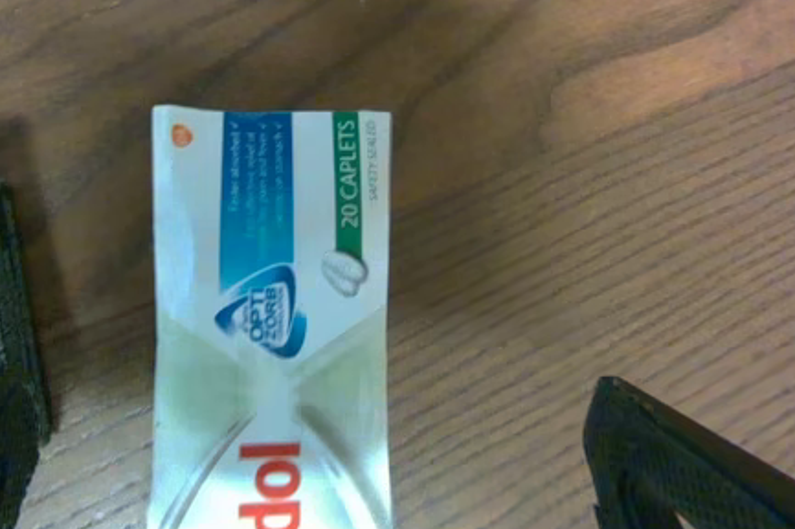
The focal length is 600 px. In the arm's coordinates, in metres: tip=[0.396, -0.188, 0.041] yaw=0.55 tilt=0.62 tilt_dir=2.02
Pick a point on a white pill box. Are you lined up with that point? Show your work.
White pill box: at (270, 281)
Spot straight below the gripper: (302, 405)
Error right in the picture ≈ -0.006 m
Error up in the picture ≈ 0.024 m
Picture right, in the arm's axes = (cos(yaw), sin(yaw)) = (cos(0.55), sin(0.55)) = (0.853, 0.523)
Picture up, in the arm's axes = (-sin(yaw), cos(yaw)) = (-0.523, 0.853)
Move = error right × picture right + error up × picture up = -0.006 × (0.853, 0.523) + 0.024 × (-0.523, 0.853) = (-0.018, 0.017) m
Target = tip + move = (0.396, -0.188) + (-0.018, 0.017) = (0.378, -0.171) m
Length of the move = √((-0.018)² + 0.017²) = 0.025 m
Lined up (within 0.02 m)? 0.025 ≥ 0.02, so no
